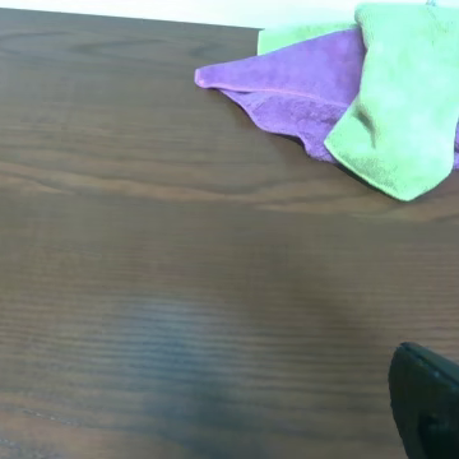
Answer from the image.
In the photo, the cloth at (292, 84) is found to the right of the gripper.
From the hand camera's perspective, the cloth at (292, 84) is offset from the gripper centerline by 3.2 cm up.
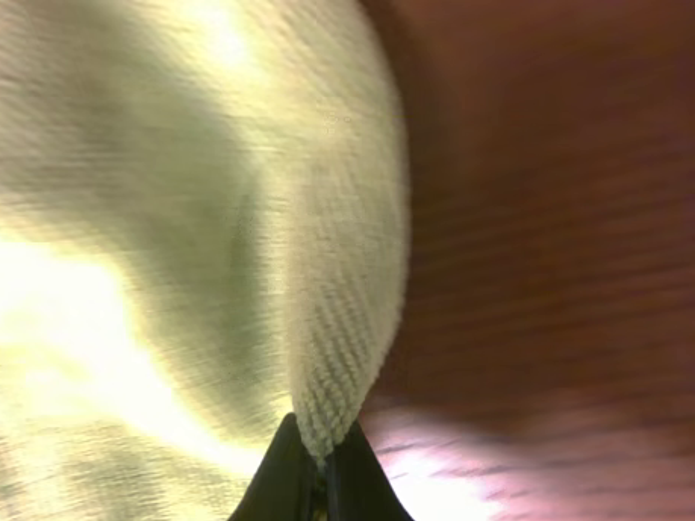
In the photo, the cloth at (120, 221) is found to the left of the gripper.
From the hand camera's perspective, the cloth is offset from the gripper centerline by 3.3 cm up.
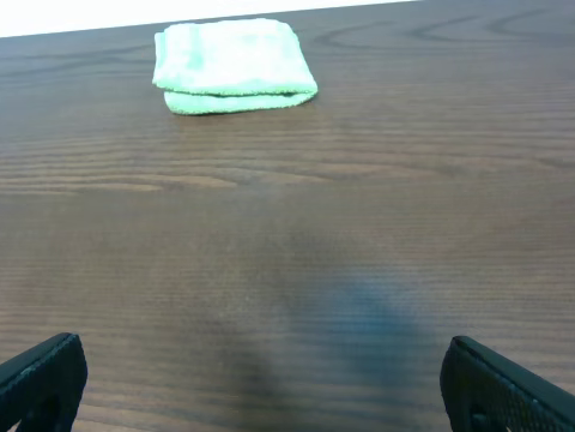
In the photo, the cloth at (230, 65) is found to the left of the gripper.
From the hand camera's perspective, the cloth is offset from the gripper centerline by 3.7 cm up.
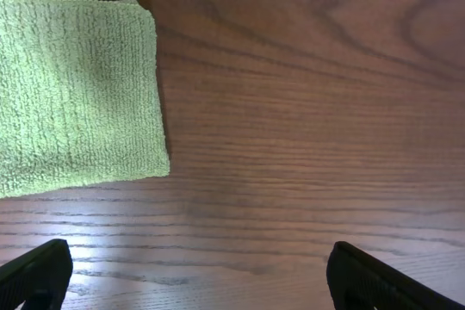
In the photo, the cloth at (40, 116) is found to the left of the gripper.
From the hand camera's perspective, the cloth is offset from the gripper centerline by 1.7 cm up.
